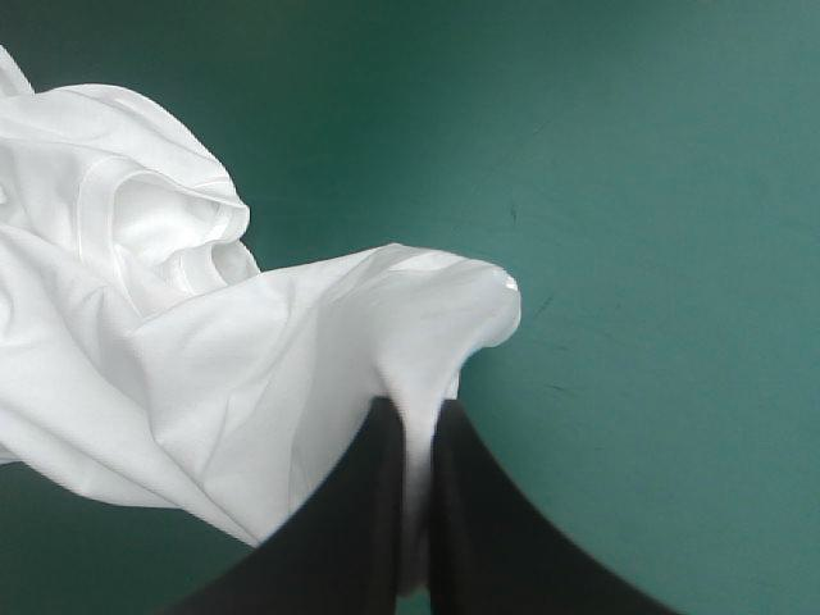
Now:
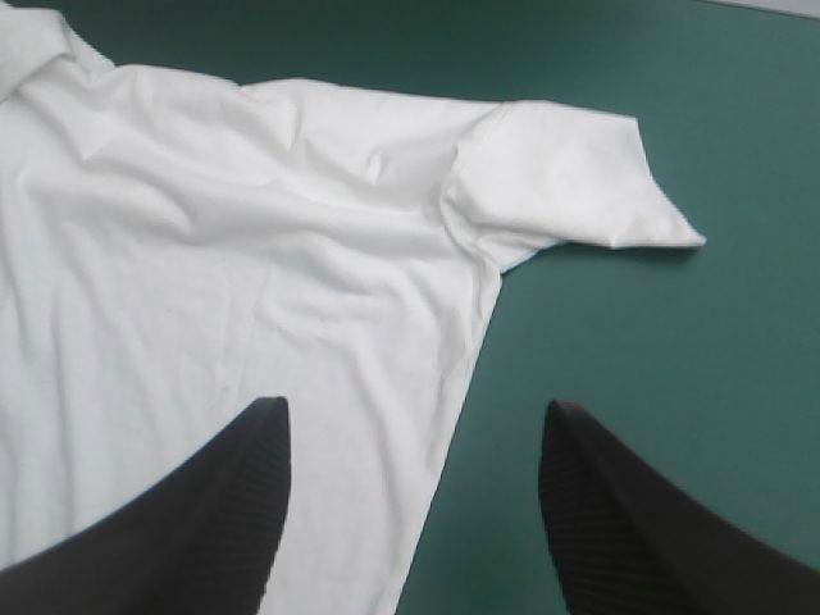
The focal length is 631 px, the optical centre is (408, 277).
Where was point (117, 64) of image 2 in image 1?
out of view
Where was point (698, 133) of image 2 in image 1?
out of view
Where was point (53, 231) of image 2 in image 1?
out of view
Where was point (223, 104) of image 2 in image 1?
out of view
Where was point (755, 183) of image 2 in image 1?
out of view
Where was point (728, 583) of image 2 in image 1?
on the gripper
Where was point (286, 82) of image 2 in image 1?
out of view
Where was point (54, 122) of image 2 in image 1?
out of view
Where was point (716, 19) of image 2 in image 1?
out of view
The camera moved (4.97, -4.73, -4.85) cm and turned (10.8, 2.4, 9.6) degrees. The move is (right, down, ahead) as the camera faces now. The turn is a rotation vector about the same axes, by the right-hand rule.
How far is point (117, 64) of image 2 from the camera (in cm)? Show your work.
In image 1: out of view, so can't triangulate
Depth by eye: about 54.7 cm
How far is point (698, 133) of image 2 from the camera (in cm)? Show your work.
In image 1: out of view, so can't triangulate
Depth by eye: about 46.7 cm
